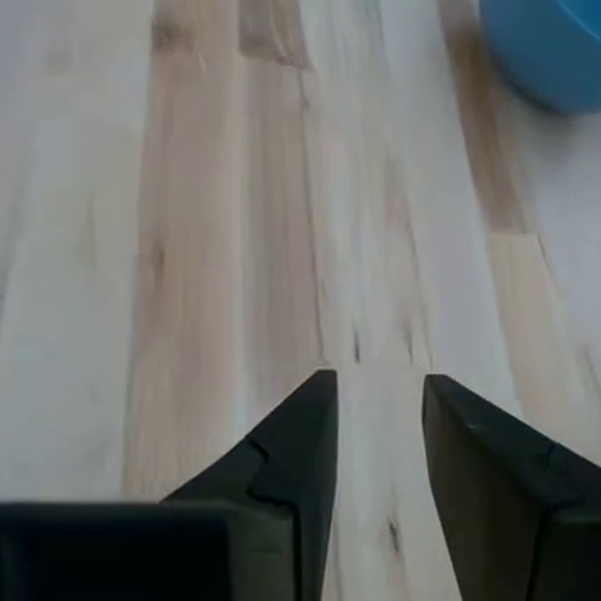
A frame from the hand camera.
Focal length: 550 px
**Relative to my fingertips, how far to the side is the blue bowl at (590, 52)? Tell me briefly.**
Best guess: 12.5 cm to the right.

**Up or down in my own frame, to aim at the blue bowl at (590, 52)? Tell me briefly.**
The answer is up.

**how far do the fingers have to go forward to get to the blue bowl at (590, 52)
Tell me briefly.**
21.8 cm.

